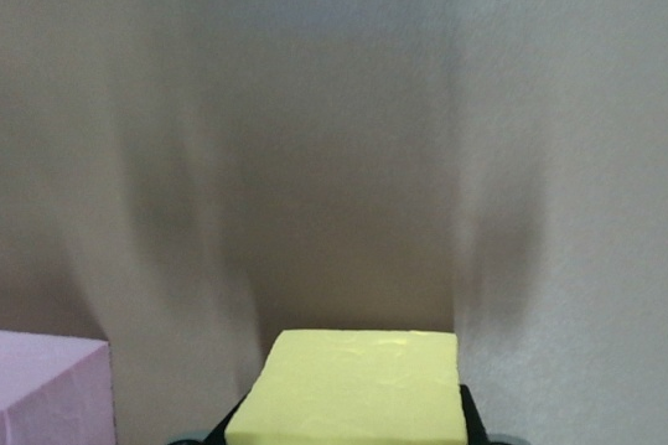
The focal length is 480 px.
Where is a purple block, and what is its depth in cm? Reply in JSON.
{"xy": [52, 408], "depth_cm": 16.0}
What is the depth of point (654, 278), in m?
0.161
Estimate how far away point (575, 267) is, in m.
0.163
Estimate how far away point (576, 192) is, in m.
0.158
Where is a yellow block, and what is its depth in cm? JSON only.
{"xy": [346, 436], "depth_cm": 11.7}
